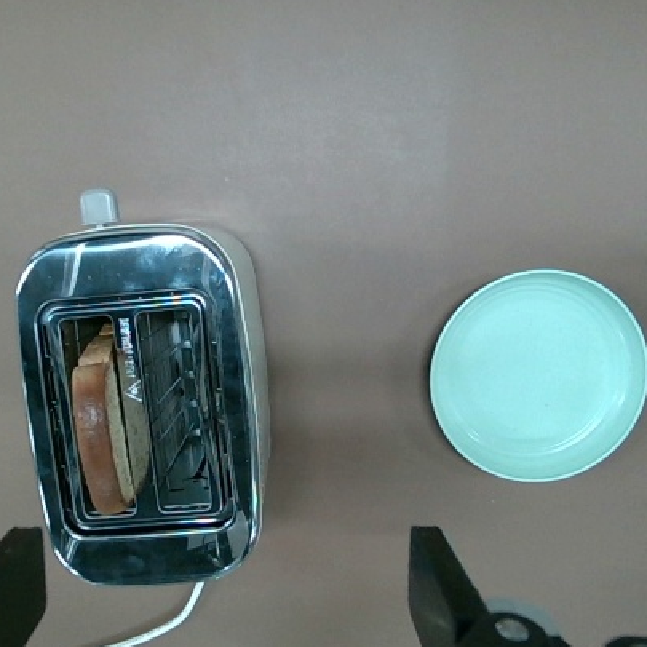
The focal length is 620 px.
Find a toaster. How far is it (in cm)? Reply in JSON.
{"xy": [242, 396], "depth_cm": 41.3}
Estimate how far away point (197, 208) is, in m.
0.578
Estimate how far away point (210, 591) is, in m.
0.626
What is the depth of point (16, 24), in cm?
56.4
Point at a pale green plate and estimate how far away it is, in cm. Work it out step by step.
Position in the image: (539, 376)
Edge pixels: (540, 270), (540, 481)
Apparent size = 481 − 270 = 211 px
Physical size ≈ 19.8 cm
Depth = focal length × physical size / apparent size = 620 × 19.8 / 211 = 58.2 cm
